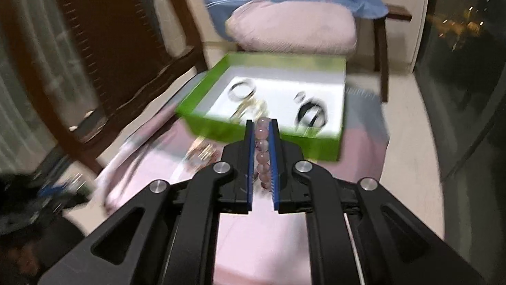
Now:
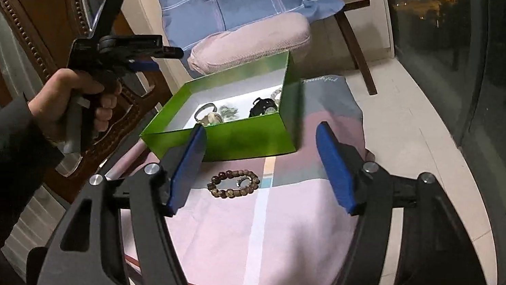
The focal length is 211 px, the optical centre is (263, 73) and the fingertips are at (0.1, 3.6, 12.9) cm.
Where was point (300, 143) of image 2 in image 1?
[339, 156]
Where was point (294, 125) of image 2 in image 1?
[340, 139]
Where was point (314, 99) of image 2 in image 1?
[355, 114]
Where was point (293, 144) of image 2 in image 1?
[336, 158]
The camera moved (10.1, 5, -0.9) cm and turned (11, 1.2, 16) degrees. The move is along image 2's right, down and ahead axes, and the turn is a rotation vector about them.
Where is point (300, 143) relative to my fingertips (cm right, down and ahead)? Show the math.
Same point in image 1: (339, 156)
Lens distortion: too large to triangulate
Estimated depth ~ 28.2 cm
Right of the camera ~ 5.2 cm
Down from the camera ~ 9.8 cm
Offset = (right, down, depth) - fingertips = (5.2, 9.8, 28.2) - (0.1, 3.6, 12.9) = (5.1, 6.2, 15.3) cm
If I closed now, would that point be between the fingertips? no
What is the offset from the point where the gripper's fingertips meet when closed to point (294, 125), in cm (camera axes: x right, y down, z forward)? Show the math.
Same point in image 1: (340, 139)
Lens distortion: too large to triangulate
Estimated depth ~ 29.4 cm
Right of the camera ~ 4.5 cm
Down from the camera ~ 7.5 cm
Offset = (right, down, depth) - fingertips = (4.5, 7.5, 29.4) - (0.1, 3.6, 12.9) = (4.4, 3.9, 16.5) cm
If I closed now, would that point be between the fingertips? no
